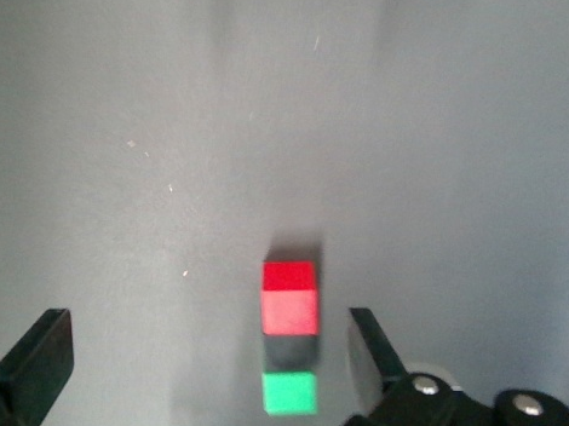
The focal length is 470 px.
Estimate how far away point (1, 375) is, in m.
0.12
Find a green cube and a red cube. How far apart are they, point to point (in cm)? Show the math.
Green cube: at (288, 391), depth ≈ 31.7 cm
Red cube: at (288, 298), depth ≈ 29.2 cm
Offset across the image ≈ 7.1 cm
Depth offset = 31.7 - 29.2 = 2.5 cm
Total distance = sqrt(offset across the image^2 + depth offset^2) = sqrt(7.1^2 + 2.5^2) = 7.5 cm
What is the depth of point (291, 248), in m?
0.32
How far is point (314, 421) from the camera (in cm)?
35.9
